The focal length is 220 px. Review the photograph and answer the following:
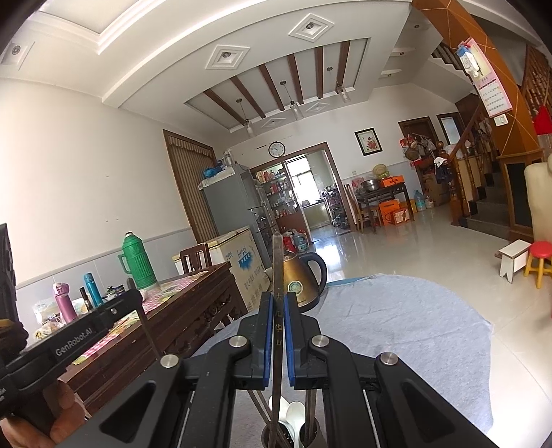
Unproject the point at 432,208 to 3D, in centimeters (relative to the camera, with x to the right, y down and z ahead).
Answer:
(329.8, -38.9, 383.1)

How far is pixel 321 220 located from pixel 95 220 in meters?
4.536

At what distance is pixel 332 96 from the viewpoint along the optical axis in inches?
146.86

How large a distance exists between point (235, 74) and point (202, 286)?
2.541 metres

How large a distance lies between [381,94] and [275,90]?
2791 millimetres

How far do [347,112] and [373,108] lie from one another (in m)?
0.630

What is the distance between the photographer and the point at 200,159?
3.566 meters

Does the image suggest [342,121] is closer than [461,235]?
No

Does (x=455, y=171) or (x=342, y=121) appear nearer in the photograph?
(x=455, y=171)

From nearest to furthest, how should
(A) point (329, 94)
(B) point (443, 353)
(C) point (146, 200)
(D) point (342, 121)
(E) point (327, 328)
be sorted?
(B) point (443, 353) < (E) point (327, 328) < (C) point (146, 200) < (A) point (329, 94) < (D) point (342, 121)

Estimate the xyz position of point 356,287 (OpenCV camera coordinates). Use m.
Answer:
(0.302, 0.235, 0.771)

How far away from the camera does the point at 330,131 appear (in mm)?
4498

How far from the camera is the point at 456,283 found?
1.295 metres

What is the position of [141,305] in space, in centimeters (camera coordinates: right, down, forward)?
(-12.7, 7.4, 17.0)

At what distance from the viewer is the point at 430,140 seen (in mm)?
4044

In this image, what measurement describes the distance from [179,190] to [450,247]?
11.112 feet

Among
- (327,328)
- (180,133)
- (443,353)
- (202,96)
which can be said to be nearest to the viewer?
(443,353)

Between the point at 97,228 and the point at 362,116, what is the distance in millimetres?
5073

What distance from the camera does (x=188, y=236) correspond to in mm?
2586

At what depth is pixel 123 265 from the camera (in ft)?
3.242

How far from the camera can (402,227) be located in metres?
3.395

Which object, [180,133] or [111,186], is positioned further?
[180,133]

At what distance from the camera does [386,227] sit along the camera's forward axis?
3807 millimetres
